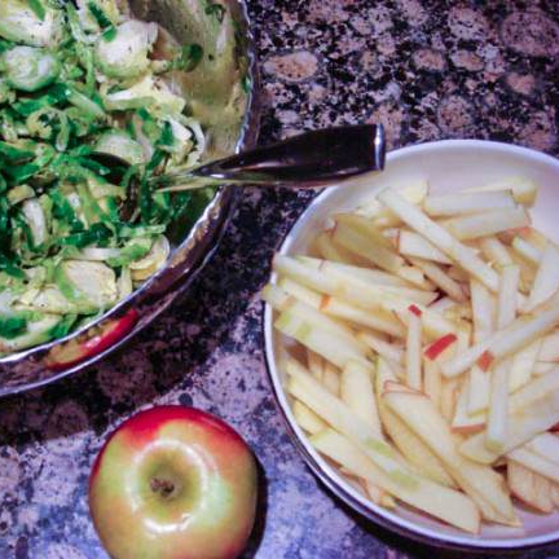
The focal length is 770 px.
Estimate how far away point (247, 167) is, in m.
0.30
